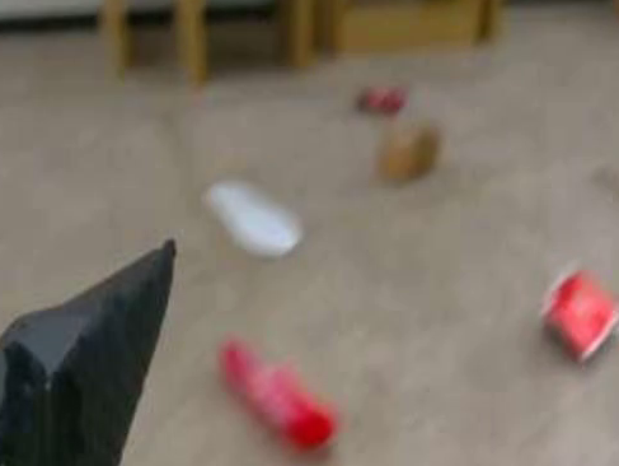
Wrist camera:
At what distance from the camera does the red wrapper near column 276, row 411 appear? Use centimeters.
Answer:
78.3 cm
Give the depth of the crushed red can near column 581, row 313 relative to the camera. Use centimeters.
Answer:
93.1 cm
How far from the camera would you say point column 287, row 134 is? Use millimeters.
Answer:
1576 mm
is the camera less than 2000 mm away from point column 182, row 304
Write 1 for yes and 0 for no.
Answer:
1
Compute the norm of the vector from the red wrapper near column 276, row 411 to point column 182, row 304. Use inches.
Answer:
11.4 in
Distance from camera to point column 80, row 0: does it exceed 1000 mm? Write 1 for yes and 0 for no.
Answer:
1
